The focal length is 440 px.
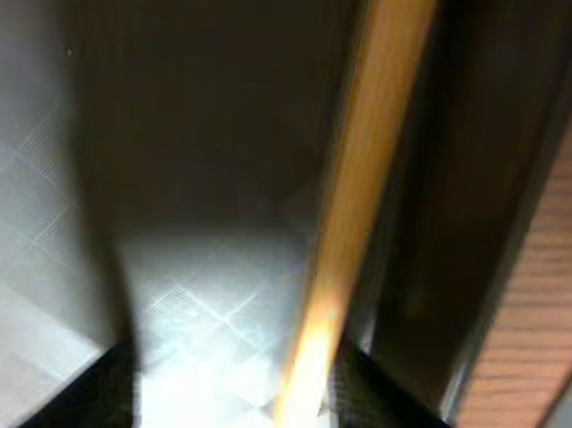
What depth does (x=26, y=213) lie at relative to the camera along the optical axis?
0.076m

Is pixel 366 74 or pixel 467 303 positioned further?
pixel 467 303

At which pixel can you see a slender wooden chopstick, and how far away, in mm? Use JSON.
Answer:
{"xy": [355, 203], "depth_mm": 80}

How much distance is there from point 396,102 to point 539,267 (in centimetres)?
5.2

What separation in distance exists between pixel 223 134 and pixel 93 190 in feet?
0.084

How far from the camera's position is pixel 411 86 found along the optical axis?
0.074m

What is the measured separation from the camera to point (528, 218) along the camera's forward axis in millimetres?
91

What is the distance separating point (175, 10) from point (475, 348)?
0.094m

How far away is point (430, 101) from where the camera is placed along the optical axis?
0.077 meters

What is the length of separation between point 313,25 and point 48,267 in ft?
0.214

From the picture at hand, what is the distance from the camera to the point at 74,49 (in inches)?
2.57

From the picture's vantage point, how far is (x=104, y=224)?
0.259 feet

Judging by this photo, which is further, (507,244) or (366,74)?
(507,244)

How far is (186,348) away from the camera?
0.095m

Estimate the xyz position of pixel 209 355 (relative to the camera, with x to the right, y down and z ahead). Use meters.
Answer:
(-0.017, 0.031, 0.097)

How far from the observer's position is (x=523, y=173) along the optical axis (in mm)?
84

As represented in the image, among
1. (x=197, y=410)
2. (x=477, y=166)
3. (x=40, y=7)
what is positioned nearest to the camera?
(x=40, y=7)

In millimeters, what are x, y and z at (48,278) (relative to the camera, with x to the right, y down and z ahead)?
(-47, 13, 82)
